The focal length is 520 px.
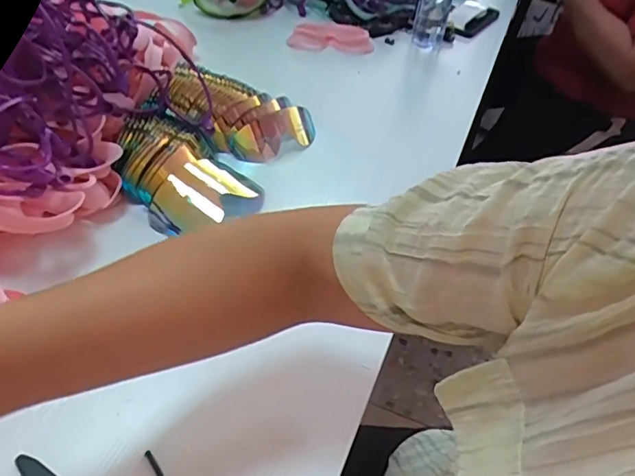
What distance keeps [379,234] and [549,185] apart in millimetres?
92

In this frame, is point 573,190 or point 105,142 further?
point 105,142

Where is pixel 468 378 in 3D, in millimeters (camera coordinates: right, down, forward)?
(84, 78, 289)

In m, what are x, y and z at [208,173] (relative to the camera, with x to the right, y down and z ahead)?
(-0.126, -0.075, 0.599)

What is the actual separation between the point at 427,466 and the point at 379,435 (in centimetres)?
11.1

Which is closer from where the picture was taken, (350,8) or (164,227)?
(164,227)

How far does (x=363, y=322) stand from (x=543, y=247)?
0.140 metres

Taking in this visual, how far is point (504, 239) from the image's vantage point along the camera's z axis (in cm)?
25.4

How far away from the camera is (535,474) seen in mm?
245

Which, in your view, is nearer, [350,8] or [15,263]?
[15,263]

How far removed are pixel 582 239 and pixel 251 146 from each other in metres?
0.514

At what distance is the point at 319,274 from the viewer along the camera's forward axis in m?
0.327

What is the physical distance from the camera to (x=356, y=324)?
13.72 inches

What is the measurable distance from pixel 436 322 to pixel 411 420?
986 millimetres

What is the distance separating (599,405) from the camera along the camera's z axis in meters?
0.220

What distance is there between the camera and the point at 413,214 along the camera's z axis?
0.296 meters

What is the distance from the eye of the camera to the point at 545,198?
0.794 ft

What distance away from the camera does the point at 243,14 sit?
0.961 m

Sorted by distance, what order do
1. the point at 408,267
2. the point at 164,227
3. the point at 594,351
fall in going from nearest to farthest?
1. the point at 594,351
2. the point at 408,267
3. the point at 164,227

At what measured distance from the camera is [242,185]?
592 mm

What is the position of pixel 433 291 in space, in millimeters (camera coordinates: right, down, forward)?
(62, 29, 275)

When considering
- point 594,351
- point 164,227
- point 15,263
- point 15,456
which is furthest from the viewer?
point 164,227

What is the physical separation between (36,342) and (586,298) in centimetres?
27.7
